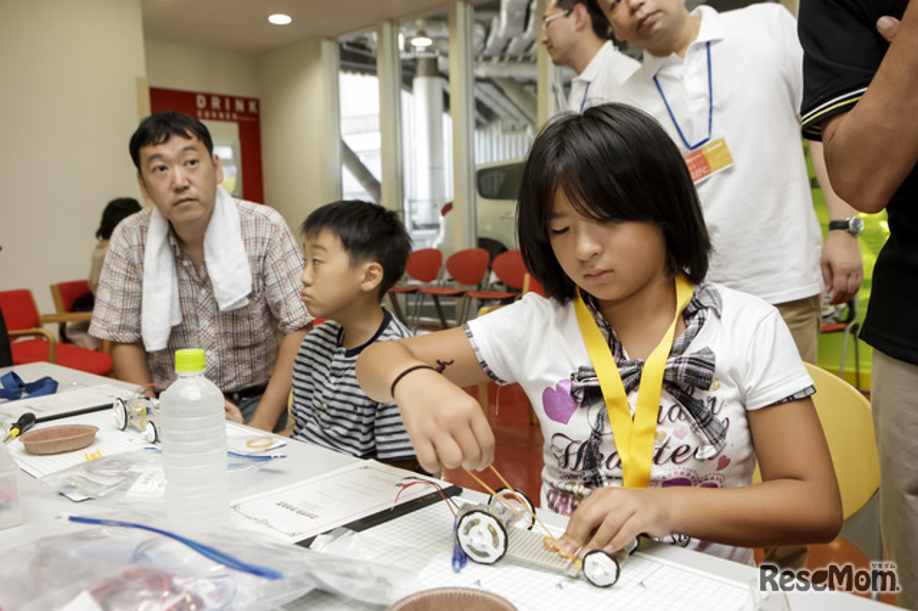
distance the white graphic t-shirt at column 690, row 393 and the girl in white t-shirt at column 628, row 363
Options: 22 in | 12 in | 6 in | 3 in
3 in
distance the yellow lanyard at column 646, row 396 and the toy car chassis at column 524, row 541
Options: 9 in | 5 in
9 in
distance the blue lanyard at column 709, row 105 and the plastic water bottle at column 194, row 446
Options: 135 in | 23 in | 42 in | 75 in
42 in
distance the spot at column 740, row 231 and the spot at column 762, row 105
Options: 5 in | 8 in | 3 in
8 in
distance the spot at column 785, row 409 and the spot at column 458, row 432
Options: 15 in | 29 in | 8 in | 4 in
15 in
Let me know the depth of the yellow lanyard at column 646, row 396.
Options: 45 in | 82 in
45 in
